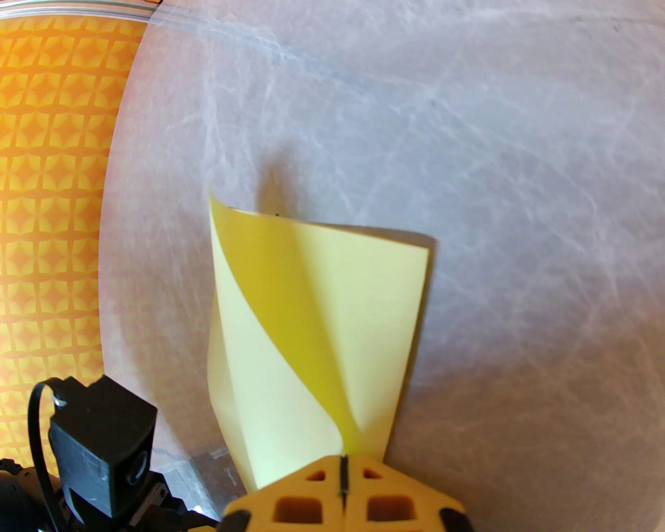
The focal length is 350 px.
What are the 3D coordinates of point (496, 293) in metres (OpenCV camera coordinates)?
(0.033, 0.002, 0.066)

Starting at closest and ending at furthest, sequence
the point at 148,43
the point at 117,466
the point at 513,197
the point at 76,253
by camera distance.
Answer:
the point at 513,197
the point at 117,466
the point at 148,43
the point at 76,253

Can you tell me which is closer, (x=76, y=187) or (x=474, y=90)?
(x=474, y=90)

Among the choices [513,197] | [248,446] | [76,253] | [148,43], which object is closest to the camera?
[513,197]

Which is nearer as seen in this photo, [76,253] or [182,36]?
[182,36]

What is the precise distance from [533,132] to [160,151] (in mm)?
240

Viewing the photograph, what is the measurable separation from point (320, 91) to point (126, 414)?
0.136 meters

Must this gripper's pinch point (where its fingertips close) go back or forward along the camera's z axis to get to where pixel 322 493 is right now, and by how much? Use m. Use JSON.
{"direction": "back", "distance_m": 0.022}

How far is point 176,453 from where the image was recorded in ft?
0.742

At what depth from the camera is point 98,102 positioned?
1.382ft

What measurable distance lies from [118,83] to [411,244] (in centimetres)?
64.2

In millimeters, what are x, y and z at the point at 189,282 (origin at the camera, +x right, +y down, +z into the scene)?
(-78, -1, 171)

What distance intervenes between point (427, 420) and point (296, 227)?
63 mm

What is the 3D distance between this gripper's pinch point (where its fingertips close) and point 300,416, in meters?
0.018

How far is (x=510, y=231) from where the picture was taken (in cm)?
6.4

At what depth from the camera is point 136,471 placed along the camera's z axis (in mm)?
103

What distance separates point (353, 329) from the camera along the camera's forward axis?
3.43 inches

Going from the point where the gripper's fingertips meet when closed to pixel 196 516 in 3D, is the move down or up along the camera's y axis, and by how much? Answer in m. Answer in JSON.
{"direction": "down", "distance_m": 0.072}

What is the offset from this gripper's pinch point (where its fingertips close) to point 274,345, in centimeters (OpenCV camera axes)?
(-2.0, -3.2, 0.5)

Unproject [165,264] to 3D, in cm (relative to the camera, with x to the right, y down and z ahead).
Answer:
(-10.9, -1.3, 20.1)

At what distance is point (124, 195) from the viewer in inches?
12.06

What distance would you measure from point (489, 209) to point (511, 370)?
0.111 ft

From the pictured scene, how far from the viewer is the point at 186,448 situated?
0.670ft

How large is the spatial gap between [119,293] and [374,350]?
35.2cm

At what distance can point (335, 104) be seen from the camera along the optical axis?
0.094 metres

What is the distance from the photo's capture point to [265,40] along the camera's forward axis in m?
0.121
